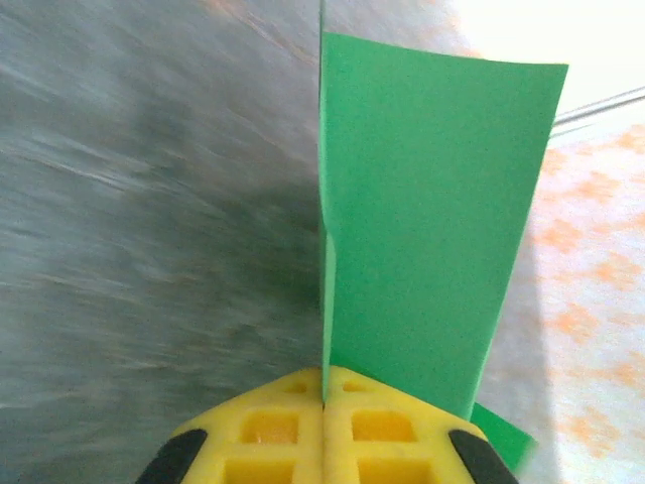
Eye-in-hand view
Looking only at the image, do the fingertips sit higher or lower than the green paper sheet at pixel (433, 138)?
lower
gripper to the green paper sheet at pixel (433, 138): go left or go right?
right
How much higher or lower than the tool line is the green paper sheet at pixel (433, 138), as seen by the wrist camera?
5.0 cm up
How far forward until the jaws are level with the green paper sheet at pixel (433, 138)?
roughly 4.1 cm
